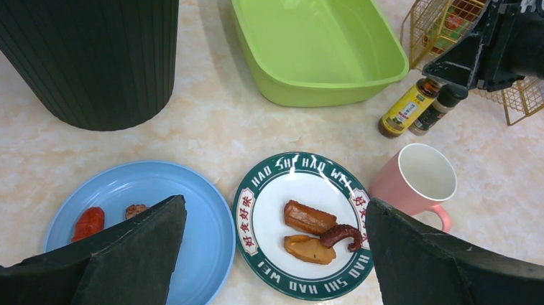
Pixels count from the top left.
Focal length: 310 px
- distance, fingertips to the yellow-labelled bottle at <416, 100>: 40 centimetres
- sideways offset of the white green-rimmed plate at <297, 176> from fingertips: 4 centimetres to the right
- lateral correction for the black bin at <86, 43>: Left
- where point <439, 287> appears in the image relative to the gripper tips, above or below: Below
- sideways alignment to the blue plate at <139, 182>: 17 centimetres to the left
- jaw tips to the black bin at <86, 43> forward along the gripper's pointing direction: 19 centimetres
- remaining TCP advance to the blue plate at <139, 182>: 15 centimetres
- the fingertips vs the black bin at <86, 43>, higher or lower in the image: Lower
